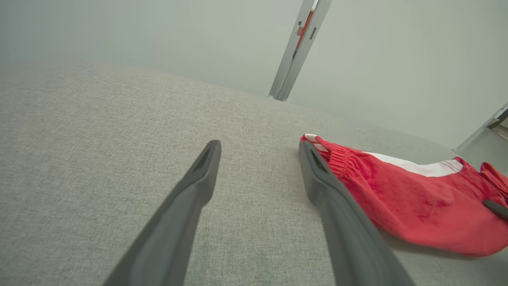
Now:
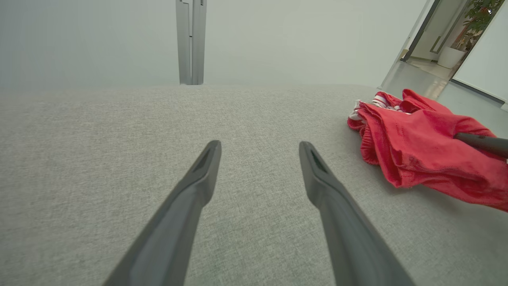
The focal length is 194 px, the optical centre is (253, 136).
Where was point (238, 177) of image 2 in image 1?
hidden
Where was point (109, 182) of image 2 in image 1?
[259, 161]
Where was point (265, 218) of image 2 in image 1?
hidden
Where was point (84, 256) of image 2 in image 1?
[253, 199]
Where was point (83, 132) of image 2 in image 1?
[237, 122]
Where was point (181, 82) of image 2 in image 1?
[269, 93]
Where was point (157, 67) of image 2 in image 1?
[257, 77]
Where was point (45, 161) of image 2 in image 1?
[221, 135]
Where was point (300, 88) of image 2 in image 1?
[381, 131]
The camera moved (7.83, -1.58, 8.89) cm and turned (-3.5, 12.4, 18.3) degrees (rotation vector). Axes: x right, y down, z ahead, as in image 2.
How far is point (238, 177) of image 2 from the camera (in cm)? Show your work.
Match in image 1: hidden, so can't triangulate
Estimated depth ≈ 17.9 cm
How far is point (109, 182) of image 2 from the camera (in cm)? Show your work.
Match in image 1: (259, 161)
Lens distortion: small
Corrected for the turn = (259, 161) rotated by (3.5, -12.4, -18.3) degrees = (223, 153)
Disparity in x = 223 - 109 = 114 px
Pixels from centre = 223 - 253 = -30 px
Depth = (focal length * move right - pixels from centre * move ahead) / disparity = (194 * 7.83 - (-30) * 8.89) / 114 = (1519.02 - (-266.7)) / 114 = 1785.72 / 114 = 15.7 cm
